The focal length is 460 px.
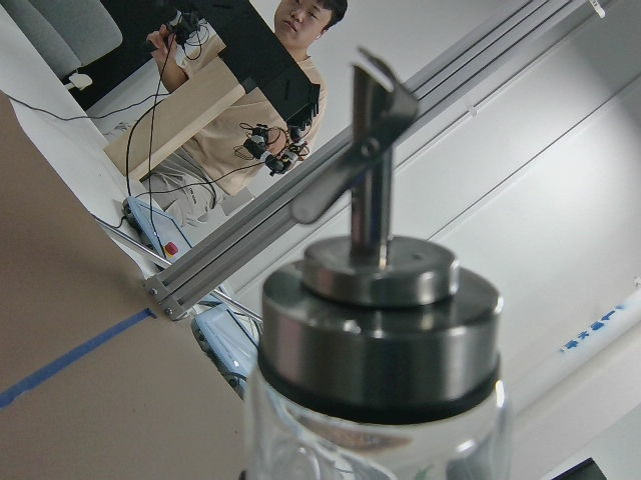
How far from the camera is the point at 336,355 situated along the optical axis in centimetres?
21.2

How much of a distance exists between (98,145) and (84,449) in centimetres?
104.1

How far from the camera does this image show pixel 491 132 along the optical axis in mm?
2538

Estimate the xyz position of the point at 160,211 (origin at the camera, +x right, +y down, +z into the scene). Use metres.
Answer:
(-0.412, -0.069, 1.187)

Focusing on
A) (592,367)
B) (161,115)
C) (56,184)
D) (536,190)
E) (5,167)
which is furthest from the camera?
(536,190)

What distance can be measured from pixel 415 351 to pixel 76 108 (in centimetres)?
133.7

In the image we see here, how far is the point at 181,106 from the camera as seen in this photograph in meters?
1.228

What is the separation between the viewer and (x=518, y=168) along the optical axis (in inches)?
100.58

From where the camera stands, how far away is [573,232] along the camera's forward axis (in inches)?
101.68

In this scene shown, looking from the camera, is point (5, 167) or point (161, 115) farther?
point (161, 115)

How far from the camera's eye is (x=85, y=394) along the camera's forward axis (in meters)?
0.392

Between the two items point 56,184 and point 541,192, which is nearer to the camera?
point 56,184

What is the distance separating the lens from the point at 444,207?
100.73 inches

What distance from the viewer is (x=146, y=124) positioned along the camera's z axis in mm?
1225

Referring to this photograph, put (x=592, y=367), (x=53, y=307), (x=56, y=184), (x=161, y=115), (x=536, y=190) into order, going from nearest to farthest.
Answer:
(x=53, y=307)
(x=56, y=184)
(x=161, y=115)
(x=592, y=367)
(x=536, y=190)

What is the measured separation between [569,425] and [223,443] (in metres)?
2.112

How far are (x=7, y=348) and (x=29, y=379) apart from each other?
2.9 centimetres

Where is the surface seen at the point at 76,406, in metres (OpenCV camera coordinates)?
(-0.198, 0.136, 0.374)

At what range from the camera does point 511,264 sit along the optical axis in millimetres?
2586

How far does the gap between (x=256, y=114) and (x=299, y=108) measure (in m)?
0.487

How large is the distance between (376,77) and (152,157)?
1.137 m

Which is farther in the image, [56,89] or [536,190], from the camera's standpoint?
[536,190]

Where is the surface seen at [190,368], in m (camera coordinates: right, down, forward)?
(-0.165, 0.164, 0.584)
